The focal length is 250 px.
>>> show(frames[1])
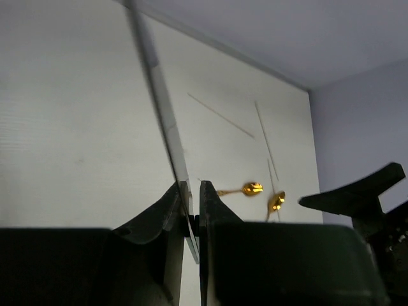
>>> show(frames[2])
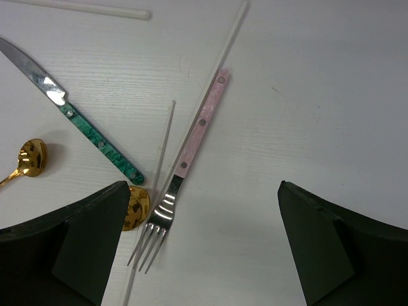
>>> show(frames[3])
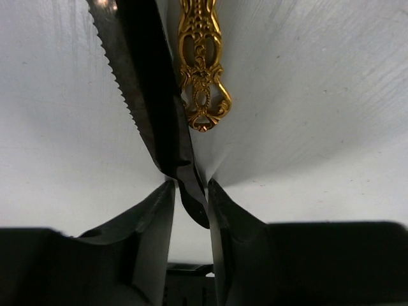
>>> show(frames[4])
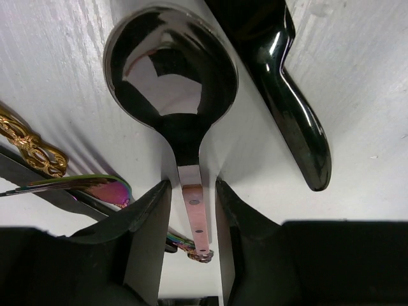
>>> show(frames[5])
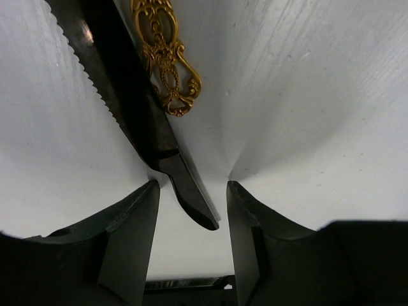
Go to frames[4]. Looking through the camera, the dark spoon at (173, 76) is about 86 millimeters away.
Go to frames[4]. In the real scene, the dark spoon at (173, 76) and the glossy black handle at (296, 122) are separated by 58 millimeters, point to point.
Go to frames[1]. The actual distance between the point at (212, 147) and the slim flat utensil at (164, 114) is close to 134 millimeters.
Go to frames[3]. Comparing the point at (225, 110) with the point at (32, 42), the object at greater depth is the point at (225, 110).
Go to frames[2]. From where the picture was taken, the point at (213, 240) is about 260 millimeters away.
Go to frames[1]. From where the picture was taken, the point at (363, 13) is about 569 millimeters away.
